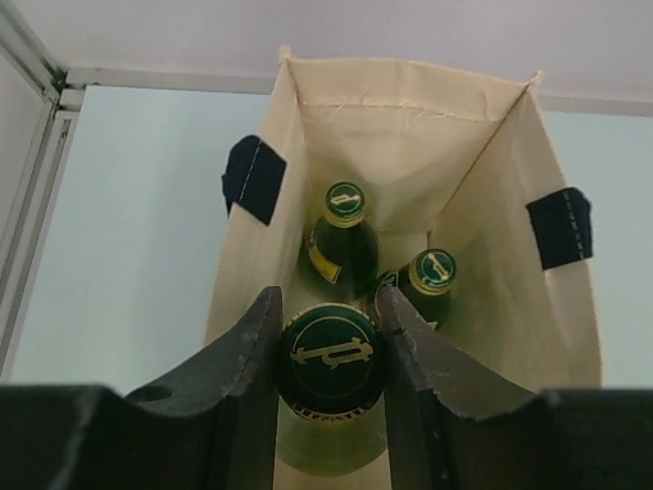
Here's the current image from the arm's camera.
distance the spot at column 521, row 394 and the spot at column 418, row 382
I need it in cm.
1.6 cm
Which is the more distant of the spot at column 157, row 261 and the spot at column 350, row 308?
The spot at column 157, row 261
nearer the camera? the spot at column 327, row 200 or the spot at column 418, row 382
The spot at column 418, row 382
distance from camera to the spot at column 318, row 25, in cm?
49.3 cm
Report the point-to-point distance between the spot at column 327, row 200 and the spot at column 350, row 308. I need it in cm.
20.1 cm
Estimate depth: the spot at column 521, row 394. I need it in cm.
7.4 cm
